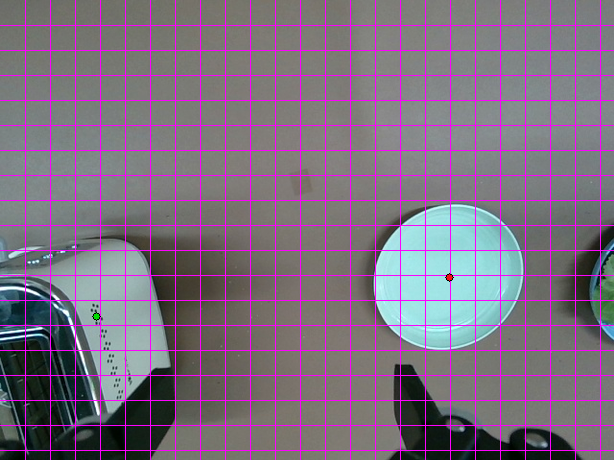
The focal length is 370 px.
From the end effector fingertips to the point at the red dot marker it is 0.390 m.
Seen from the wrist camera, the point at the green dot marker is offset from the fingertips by 0.190 m to the left.
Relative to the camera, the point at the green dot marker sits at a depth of 0.344 m.
